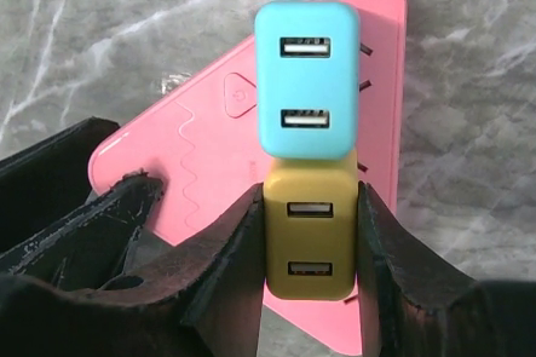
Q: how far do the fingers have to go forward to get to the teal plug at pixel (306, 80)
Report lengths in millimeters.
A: 6 millimeters
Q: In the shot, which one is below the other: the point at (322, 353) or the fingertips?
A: the point at (322, 353)
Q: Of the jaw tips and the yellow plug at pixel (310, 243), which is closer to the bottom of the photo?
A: the yellow plug at pixel (310, 243)
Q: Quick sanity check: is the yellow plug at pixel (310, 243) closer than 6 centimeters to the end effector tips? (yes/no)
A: yes
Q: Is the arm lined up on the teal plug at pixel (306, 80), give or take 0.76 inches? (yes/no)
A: no
